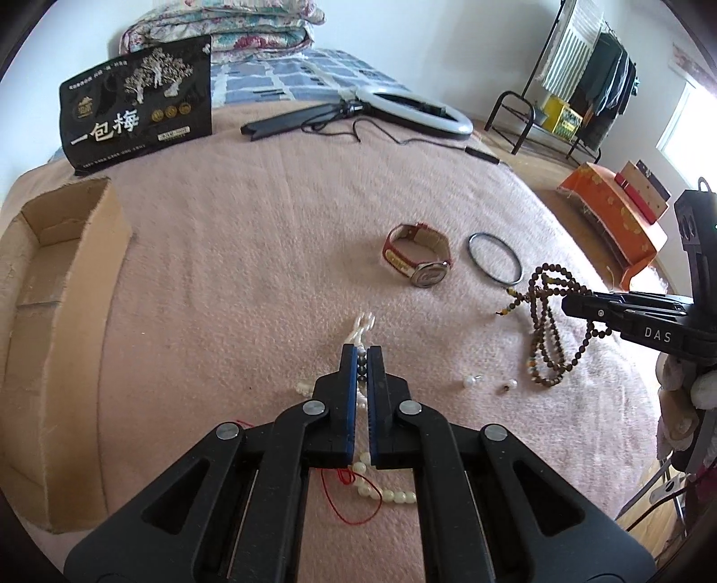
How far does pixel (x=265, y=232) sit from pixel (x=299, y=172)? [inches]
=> The distance is about 3.9 inches.
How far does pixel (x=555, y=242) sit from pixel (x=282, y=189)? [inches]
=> The distance is about 14.3 inches.
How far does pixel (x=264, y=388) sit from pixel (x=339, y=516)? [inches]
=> The distance is about 3.5 inches.
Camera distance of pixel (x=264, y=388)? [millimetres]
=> Maybe 149 millimetres.
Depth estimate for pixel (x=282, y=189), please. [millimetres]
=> 257 millimetres, roughly.
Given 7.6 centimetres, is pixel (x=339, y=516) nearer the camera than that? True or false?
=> false
